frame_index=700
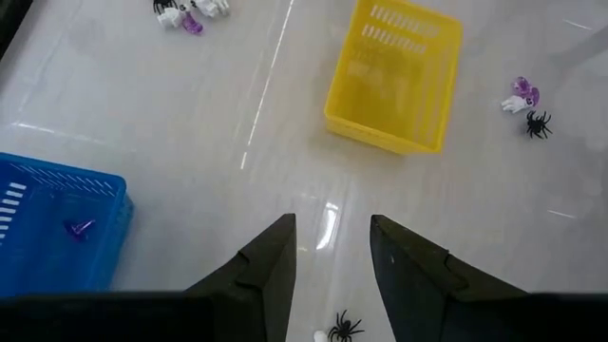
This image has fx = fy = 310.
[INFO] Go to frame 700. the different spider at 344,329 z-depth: 28.3 centimeters
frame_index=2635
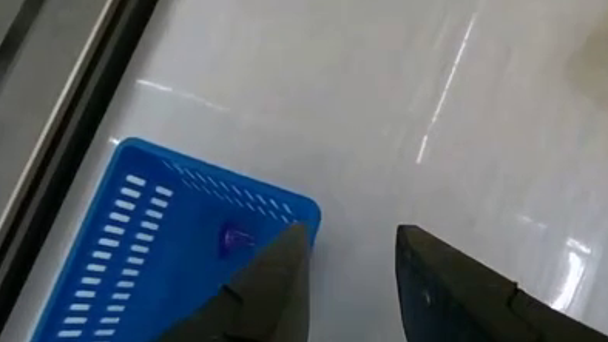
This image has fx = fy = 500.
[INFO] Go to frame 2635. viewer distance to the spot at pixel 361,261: 26.9 centimeters
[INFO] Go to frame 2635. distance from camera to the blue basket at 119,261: 27.3 centimeters
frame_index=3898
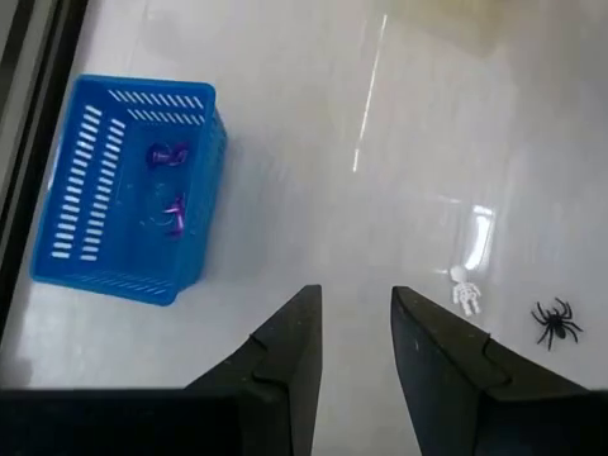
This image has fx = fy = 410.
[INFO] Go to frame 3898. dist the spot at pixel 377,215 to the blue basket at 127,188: 20.7 centimeters
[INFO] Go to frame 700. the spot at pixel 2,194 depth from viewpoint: 24.8 centimeters
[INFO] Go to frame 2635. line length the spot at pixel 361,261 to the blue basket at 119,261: 13.1 centimeters
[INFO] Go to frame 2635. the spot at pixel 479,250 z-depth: 25.6 centimeters
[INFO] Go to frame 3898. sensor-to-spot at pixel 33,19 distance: 38.7 centimeters
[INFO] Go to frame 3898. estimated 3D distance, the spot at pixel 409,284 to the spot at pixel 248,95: 19.7 centimeters
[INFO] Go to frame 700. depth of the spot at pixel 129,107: 30.3 centimeters
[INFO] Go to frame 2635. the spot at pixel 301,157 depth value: 29.0 centimeters
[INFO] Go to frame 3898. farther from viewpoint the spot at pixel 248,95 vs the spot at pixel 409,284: the spot at pixel 248,95
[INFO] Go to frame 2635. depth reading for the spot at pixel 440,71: 28.2 centimeters
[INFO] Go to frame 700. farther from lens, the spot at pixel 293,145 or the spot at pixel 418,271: the spot at pixel 293,145
